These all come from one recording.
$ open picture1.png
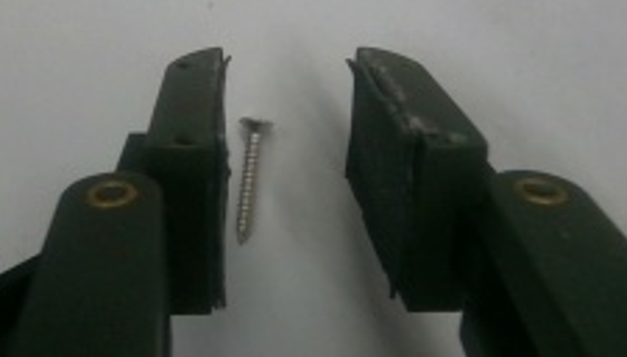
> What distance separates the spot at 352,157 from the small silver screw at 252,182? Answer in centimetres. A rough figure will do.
approximately 3 centimetres
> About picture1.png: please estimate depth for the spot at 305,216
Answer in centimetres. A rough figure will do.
approximately 12 centimetres
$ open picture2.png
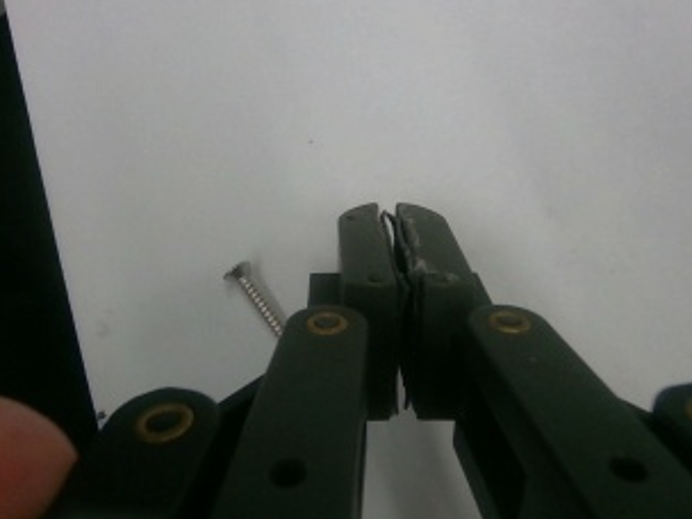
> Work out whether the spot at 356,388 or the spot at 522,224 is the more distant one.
the spot at 522,224
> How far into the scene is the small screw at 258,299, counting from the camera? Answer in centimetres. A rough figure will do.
approximately 12 centimetres
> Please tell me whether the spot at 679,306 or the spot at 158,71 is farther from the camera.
the spot at 158,71
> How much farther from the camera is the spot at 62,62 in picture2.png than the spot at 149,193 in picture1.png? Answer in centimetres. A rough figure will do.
7 centimetres
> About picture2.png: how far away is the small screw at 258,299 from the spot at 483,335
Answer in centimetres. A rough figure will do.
approximately 6 centimetres
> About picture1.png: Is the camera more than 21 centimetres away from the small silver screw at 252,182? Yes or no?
no
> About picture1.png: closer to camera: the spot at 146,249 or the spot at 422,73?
the spot at 146,249
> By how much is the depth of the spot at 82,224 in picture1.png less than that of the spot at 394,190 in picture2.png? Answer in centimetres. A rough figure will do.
5 centimetres
